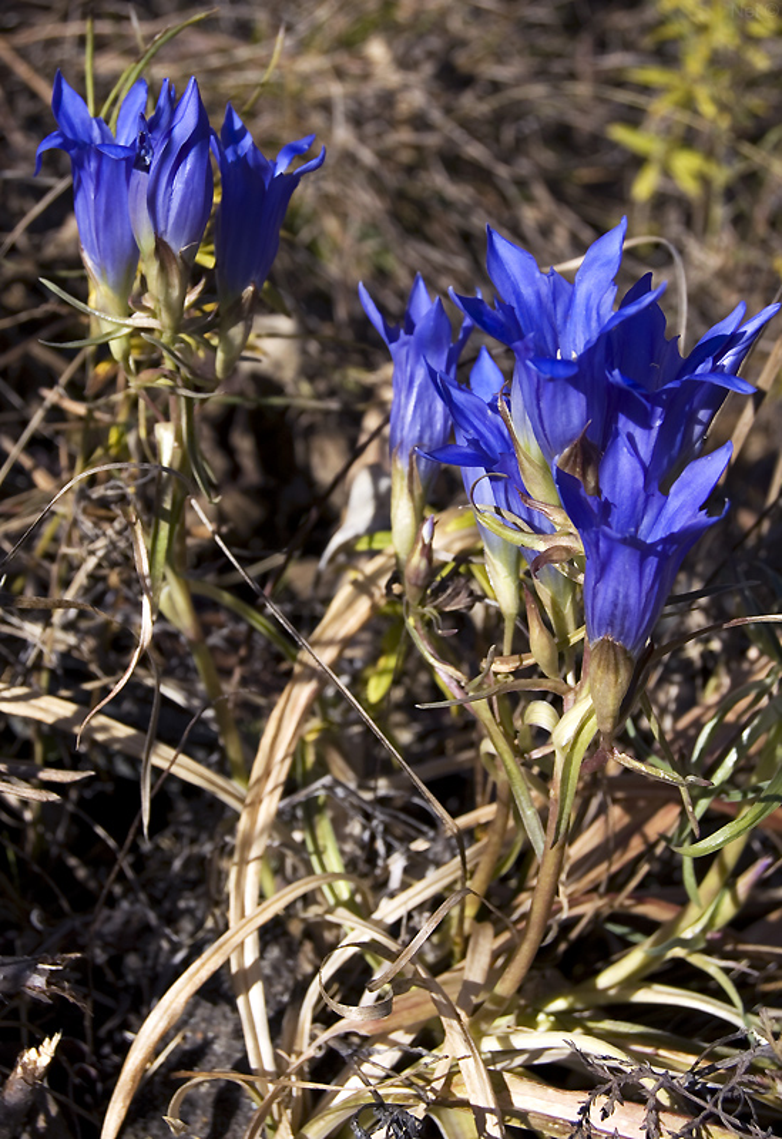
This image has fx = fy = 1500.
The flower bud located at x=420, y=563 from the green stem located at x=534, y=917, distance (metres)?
0.079 metres

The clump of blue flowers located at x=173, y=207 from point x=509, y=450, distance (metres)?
0.089 metres

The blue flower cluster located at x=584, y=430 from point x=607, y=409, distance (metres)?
0.006 metres

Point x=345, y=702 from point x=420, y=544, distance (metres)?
0.079 metres

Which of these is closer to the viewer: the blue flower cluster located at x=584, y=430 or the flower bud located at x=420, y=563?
The blue flower cluster

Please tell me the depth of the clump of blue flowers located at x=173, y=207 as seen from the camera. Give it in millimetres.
315 millimetres

